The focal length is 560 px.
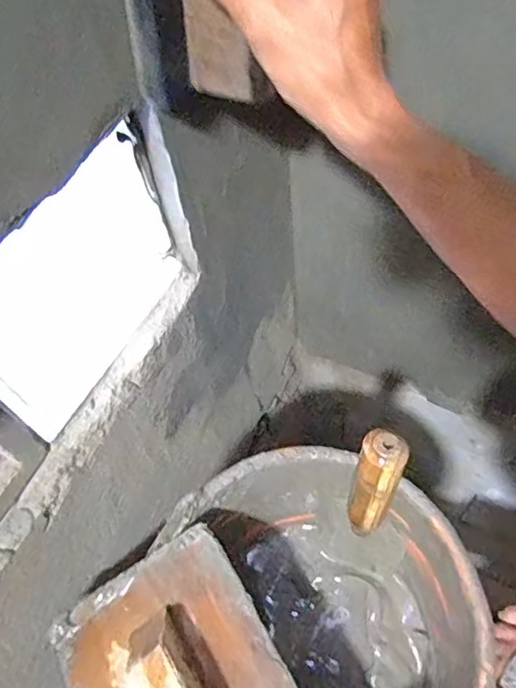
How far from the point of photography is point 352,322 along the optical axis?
806 mm

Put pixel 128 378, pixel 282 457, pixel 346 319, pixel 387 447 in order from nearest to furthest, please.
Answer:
pixel 387 447, pixel 128 378, pixel 282 457, pixel 346 319

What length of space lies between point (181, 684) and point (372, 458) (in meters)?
0.201

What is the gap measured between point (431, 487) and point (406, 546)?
66.4 centimetres

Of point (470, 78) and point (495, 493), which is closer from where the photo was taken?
point (470, 78)

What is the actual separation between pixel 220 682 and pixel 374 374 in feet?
1.761

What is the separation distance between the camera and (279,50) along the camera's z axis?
0.283 m

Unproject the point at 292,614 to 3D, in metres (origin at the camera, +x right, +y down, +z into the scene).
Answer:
(0.037, 0.278, 0.604)

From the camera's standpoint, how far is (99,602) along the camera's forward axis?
1.611 feet

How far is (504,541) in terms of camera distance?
114.2 centimetres

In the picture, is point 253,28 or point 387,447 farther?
point 387,447

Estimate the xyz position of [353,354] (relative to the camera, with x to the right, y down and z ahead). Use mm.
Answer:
(149, 14, 863)

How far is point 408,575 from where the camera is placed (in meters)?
0.591

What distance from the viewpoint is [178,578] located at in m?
0.487

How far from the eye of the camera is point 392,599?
1.919 feet

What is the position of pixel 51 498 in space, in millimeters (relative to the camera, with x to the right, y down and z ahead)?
(-158, 117, 448)

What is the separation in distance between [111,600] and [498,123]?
20.43 inches

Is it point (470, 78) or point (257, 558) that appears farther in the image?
point (257, 558)

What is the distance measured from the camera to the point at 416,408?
3.133 ft

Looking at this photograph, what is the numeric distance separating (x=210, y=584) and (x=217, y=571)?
11mm

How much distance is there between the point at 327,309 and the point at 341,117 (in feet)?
1.639

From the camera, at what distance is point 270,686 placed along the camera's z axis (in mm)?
435

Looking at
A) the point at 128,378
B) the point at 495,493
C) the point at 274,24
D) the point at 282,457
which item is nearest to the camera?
the point at 274,24
